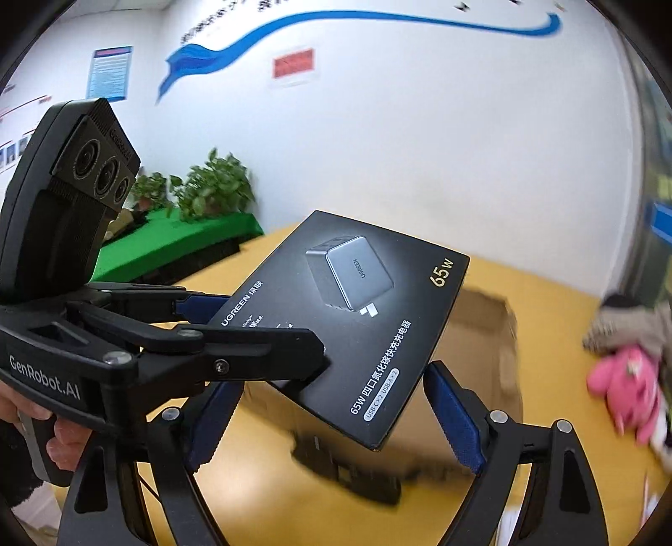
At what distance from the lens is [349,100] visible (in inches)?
31.12

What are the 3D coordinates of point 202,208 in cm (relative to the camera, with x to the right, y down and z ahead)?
(-63.6, -41.4, 109.5)

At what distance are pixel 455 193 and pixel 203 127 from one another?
147.5cm

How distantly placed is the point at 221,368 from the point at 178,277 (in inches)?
47.99

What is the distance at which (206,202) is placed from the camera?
1.119 metres

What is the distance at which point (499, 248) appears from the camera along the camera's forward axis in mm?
758

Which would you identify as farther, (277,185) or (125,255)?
(277,185)

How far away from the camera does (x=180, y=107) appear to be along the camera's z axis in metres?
1.245

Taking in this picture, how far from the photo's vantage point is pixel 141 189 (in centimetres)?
143.4

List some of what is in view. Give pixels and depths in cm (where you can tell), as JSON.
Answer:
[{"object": "cardboard box", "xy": [483, 336]}, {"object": "charger box", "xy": [357, 319], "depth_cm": 12.5}]

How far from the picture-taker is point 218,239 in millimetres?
1162

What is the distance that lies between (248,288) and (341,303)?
0.186 ft

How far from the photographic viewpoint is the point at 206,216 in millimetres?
1181

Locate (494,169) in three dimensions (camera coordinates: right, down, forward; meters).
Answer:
(0.533, -0.408, 0.659)

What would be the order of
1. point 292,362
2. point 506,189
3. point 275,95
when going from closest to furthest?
point 292,362 → point 506,189 → point 275,95

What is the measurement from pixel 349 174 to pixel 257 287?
0.936 m

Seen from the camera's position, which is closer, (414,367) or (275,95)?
(414,367)

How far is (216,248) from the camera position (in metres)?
1.198
